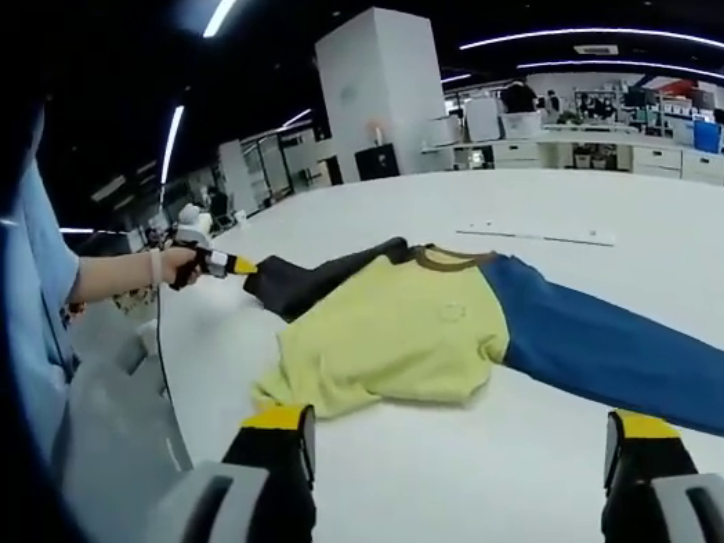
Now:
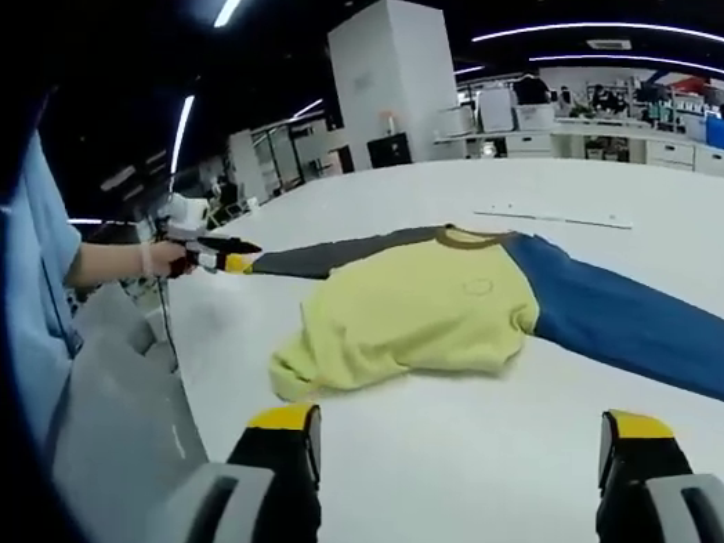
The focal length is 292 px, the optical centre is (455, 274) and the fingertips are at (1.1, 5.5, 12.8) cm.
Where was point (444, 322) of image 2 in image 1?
[416, 351]
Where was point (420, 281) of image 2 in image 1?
[397, 306]
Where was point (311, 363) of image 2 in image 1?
[288, 391]
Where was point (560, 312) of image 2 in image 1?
[530, 340]
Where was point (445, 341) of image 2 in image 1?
[416, 371]
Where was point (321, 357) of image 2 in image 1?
[297, 385]
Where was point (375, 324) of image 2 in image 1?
[350, 352]
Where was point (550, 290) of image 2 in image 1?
[522, 316]
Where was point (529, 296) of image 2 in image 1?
[501, 323]
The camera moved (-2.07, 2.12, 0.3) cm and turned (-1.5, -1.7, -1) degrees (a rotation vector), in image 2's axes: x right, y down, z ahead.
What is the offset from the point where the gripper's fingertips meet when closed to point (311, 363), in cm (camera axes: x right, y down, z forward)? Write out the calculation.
In image 1: (288, 391)
Lens distortion: too large to triangulate
Estimated depth ≈ 23.3 cm
Right of the camera ≈ -13.0 cm
Down from the camera ≈ 8.0 cm
From the fingertips = (right, down, depth) - fingertips = (-13.0, 8.0, 23.3) - (1.1, 5.5, 12.8) = (-14.1, 2.5, 10.5) cm
Between the fingers? no
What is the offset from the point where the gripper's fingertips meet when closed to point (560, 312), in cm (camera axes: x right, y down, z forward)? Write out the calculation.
In image 1: (530, 340)
Lens distortion: too large to triangulate
Estimated depth ≈ 26.5 cm
Right of the camera ≈ 10.0 cm
Down from the camera ≈ 3.6 cm
From the fingertips = (right, down, depth) - fingertips = (10.0, 3.6, 26.5) - (1.1, 5.5, 12.8) = (8.9, -1.9, 13.7) cm
Between the fingers? no
